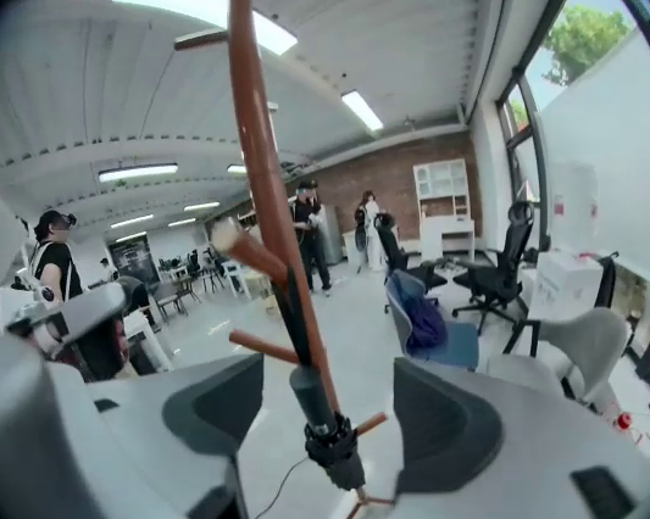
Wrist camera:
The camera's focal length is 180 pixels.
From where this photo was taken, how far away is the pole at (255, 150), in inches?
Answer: 5.4
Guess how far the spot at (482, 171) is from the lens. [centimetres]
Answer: 272.2
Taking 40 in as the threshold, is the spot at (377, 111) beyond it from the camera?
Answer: yep
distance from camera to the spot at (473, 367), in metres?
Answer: 0.716
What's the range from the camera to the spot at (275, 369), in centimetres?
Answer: 161.6
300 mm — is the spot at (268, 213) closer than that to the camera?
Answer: yep
